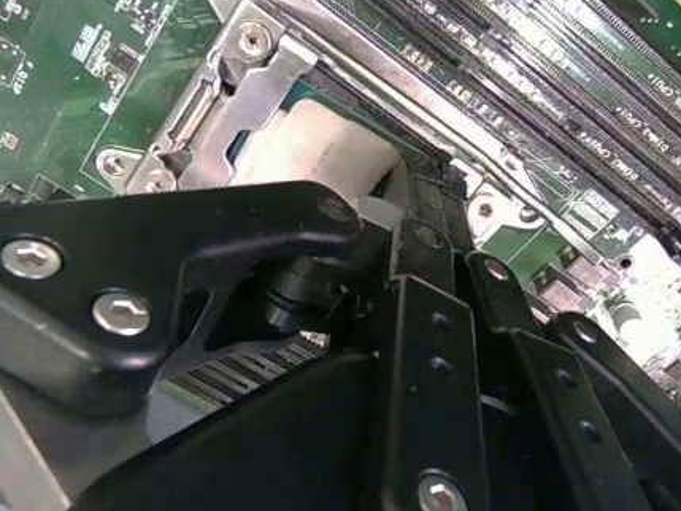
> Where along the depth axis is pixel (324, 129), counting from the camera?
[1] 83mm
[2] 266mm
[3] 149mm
3
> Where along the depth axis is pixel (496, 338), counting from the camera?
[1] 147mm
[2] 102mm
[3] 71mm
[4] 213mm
2
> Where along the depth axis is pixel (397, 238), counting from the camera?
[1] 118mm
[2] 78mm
1
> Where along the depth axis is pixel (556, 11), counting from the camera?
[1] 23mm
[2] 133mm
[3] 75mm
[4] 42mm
2
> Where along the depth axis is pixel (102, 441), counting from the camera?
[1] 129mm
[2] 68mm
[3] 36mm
2
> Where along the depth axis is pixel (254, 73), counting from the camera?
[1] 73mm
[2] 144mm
2
